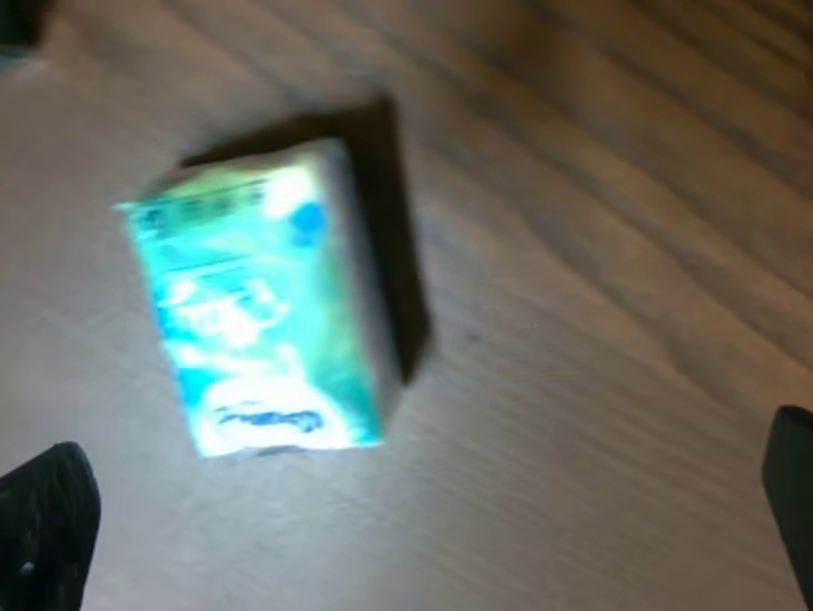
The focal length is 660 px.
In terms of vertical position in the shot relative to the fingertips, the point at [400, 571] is further down.
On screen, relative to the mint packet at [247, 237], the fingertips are lower.
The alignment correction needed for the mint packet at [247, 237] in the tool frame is 4 cm to the left and 1 cm up.
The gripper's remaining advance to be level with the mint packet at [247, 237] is 6 cm.
